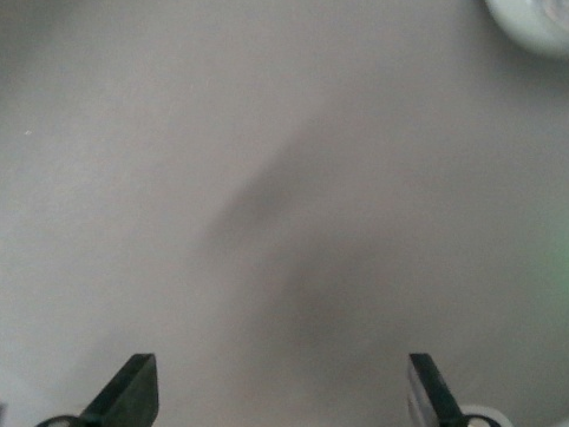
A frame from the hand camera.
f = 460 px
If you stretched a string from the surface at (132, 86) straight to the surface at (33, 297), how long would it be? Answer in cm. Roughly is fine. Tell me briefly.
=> I get 40 centimeters.
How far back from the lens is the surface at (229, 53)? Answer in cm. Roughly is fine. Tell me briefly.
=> It's about 59 centimeters away.
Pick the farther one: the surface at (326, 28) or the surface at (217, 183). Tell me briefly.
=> I think the surface at (217, 183).
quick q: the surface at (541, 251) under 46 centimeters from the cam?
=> nope
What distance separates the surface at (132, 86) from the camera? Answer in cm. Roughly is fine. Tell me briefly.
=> Depth: 62 centimeters.
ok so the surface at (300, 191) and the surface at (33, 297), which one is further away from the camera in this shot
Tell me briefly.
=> The surface at (33, 297), by depth.
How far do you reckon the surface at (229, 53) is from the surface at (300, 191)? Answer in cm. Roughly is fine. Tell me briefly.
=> I get 21 centimeters.
